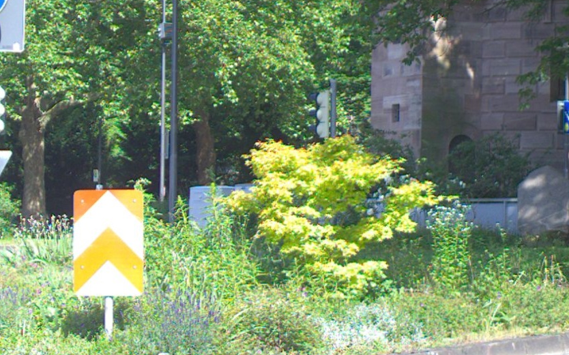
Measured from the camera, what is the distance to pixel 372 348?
1752 cm

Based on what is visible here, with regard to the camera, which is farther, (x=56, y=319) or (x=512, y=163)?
(x=512, y=163)

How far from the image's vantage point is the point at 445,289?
22350 mm

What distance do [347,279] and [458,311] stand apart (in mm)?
1420

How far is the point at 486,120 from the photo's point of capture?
61728 millimetres

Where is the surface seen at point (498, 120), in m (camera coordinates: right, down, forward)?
(5.63, -1.49, 61.97)

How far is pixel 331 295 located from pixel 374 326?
124 centimetres

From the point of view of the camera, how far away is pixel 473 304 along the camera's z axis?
63.1 feet

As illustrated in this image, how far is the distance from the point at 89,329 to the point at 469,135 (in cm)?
4490

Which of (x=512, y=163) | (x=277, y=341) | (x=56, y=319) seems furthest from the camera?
(x=512, y=163)

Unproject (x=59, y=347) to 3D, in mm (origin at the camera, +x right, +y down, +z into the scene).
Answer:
(-1611, 1210, 16687)

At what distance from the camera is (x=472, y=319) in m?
18.9

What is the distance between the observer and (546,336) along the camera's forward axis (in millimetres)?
19015

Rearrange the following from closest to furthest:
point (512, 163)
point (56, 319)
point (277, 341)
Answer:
point (277, 341) < point (56, 319) < point (512, 163)

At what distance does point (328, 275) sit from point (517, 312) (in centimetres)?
284

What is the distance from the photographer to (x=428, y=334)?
1842 cm

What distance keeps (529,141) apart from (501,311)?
3715cm

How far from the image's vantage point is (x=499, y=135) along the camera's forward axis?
203ft

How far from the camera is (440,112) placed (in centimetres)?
6157

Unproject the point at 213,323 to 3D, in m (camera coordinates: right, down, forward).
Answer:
(-0.50, 1.03, 16.56)

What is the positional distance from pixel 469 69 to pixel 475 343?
143 ft
